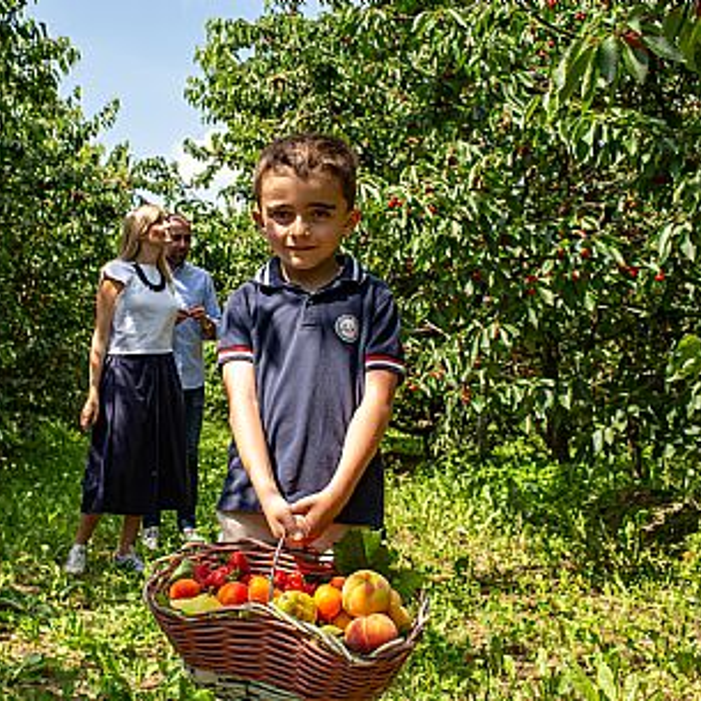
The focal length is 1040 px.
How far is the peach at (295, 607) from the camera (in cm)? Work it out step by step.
Edges: (273, 598), (317, 619)
Physical size: about 9.5 cm
Size in the image = sqrt((317 - 273)^2 + (619 - 598)^2) = 49 px
Distance from the camera = focal length * physical size / size in the image = 1040 * 9.5 / 49 = 201.6 cm
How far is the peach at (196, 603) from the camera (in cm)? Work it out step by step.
Edges: (170, 606), (216, 597)
Physical size: about 9.6 cm
Size in the image = sqrt((216 - 170)^2 + (606 - 597)^2) = 47 px
Distance from the camera = focal length * physical size / size in the image = 1040 * 9.6 / 47 = 212.4 cm
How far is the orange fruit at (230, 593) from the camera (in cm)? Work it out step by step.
Edges: (216, 594), (247, 594)
Physical size: about 6.5 cm
Size in the image = 247 - 216 = 31 px
Distance from the camera = focal length * physical size / size in the image = 1040 * 6.5 / 31 = 218.1 cm
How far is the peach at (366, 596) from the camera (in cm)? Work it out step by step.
Edges: (341, 593), (391, 593)
Physical size: about 9.8 cm
Size in the image = 391 - 341 = 50 px
Distance from the camera = focal length * physical size / size in the image = 1040 * 9.8 / 50 = 203.8 cm
